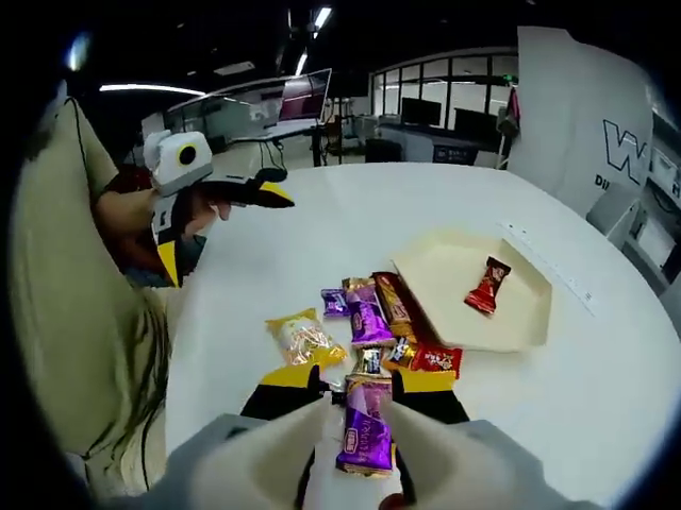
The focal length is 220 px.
At what distance from the camera does the cream tray seen at x=528, y=318 appear? Answer in a sentence.
The distance from the camera to the cream tray seen at x=528, y=318 is 0.201m.

Seen from the camera, which is farther off, the yellow packet seen at x=303, y=338 or the purple snack packet seen at x=367, y=430? Answer in a sentence.
Given the yellow packet seen at x=303, y=338 and the purple snack packet seen at x=367, y=430, the farther one from the lens is the yellow packet.

Length of the straight line joining the purple snack packet seen at x=367, y=430 and the yellow packet seen at x=303, y=338? Answer in a sentence.
Measured point to point, the purple snack packet seen at x=367, y=430 and the yellow packet seen at x=303, y=338 are 0.097m apart.

Could you check which is nearer to the camera, the spot at x=330, y=211 or the spot at x=366, y=107? Answer in a sentence.
Between the spot at x=330, y=211 and the spot at x=366, y=107, the lens is nearest to the spot at x=330, y=211.

Depth estimate for the spot at x=419, y=285, please. Answer in a sentence.
Seen from the camera, the spot at x=419, y=285 lies at a depth of 0.252m.

